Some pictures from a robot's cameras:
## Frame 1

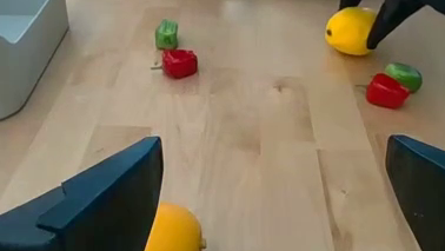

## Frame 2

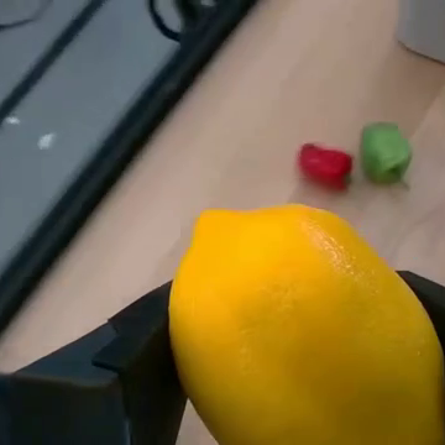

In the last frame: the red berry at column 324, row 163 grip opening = 0.03 metres.
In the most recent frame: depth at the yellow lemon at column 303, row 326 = 0.07 metres.
